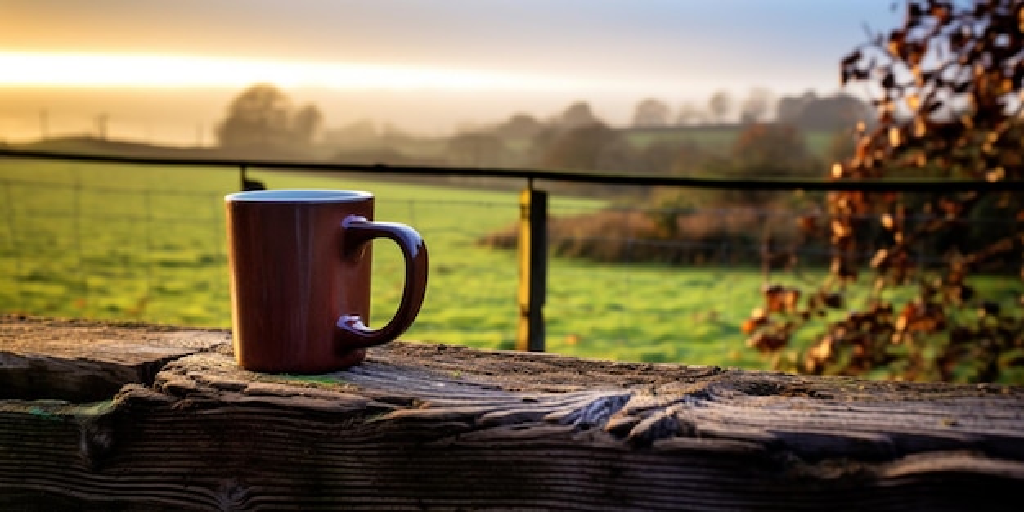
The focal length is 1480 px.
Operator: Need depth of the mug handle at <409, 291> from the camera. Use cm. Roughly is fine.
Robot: approximately 85 centimeters
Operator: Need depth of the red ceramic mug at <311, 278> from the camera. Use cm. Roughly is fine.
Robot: approximately 84 centimeters
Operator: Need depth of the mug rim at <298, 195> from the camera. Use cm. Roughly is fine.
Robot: approximately 90 centimeters
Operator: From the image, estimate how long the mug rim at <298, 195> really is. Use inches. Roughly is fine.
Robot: approximately 4 inches
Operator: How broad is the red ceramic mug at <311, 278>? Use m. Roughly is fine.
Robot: approximately 0.11 meters
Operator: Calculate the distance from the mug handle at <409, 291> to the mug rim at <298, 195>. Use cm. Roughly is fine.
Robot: approximately 11 centimeters
